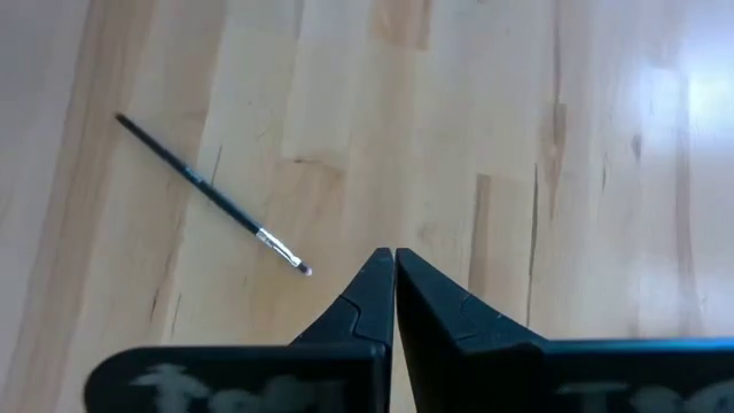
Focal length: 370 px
[request] Give me the depth of the brush near (207, 188). Answer in a sentence.
[reply] Measured from the camera, the brush near (207, 188) is 0.222 m away.
[request] what is distance of the surface at (36, 351) to the camera
Answer in a sentence.
[reply] The distance between the lens and the surface at (36, 351) is 0.196 m.
[request] I'm trying to figure out if the surface at (606, 116) or the surface at (249, 166) is closer to the camera. Which? Answer in a sentence.
[reply] Comparing the surface at (606, 116) with the surface at (249, 166), the nearer to the camera is the surface at (249, 166).
[request] How far is the surface at (479, 225) from me, looking through this camera? Answer in a sentence.
[reply] The camera is separated from the surface at (479, 225) by 0.250 m.
[request] How far does the surface at (590, 337) lie from the point of view of this shot? Answer in a sentence.
[reply] From the lens, the surface at (590, 337) is about 0.254 m away.
[request] The surface at (340, 56) is how far from the camera? Answer in a sentence.
[reply] Looking through the camera, the surface at (340, 56) is about 0.247 m away.
